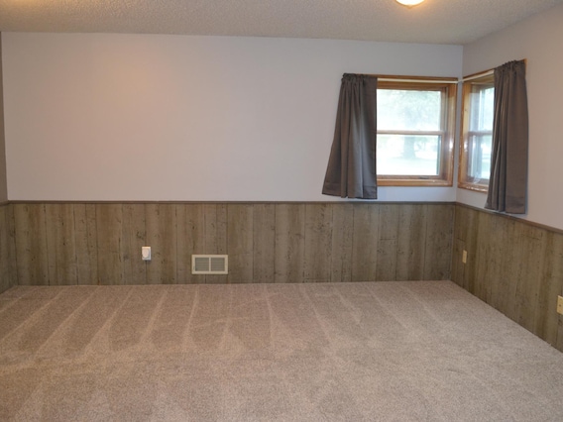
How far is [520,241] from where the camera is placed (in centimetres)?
367

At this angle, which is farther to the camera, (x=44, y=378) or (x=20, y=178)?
(x=20, y=178)

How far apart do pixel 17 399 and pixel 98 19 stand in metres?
2.85

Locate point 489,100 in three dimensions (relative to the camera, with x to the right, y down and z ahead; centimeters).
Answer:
(186, -99, 433)

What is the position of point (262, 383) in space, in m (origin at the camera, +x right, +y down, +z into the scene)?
(-0.11, 0.97, 2.73)

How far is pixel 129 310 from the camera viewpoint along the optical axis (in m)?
3.94

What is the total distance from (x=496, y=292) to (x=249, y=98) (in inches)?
109

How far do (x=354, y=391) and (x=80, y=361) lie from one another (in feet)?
5.46

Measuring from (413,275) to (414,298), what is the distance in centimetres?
61

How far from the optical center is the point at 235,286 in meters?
4.62

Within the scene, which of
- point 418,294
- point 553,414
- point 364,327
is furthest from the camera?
point 418,294

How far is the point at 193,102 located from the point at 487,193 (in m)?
2.74

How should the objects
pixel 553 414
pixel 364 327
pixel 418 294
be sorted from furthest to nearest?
pixel 418 294
pixel 364 327
pixel 553 414

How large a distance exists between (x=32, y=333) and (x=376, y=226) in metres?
3.06

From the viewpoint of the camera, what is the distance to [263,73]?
4.53 meters

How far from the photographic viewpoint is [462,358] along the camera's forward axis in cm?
307

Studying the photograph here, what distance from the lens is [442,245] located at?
484 cm

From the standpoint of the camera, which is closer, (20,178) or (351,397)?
(351,397)

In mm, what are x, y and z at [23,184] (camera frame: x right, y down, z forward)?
(-2358, -240, 4513)

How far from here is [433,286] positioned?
4637 millimetres

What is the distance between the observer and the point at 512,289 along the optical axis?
3769 mm

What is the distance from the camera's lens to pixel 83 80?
4448 mm
